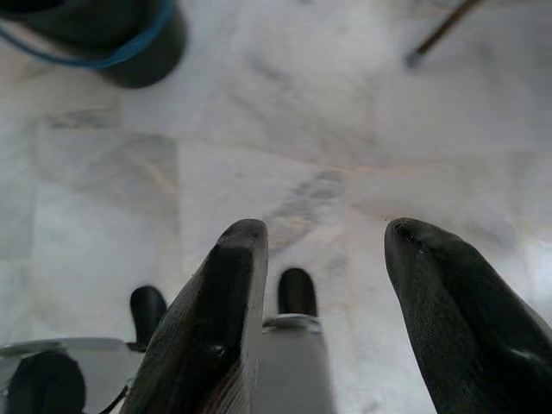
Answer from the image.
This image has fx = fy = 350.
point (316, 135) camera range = 69.7cm
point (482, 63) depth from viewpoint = 81.7cm
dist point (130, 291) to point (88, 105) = 44.3cm
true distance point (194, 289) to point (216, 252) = 1.0cm
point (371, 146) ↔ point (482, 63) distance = 39.0cm
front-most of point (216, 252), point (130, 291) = Point (216, 252)
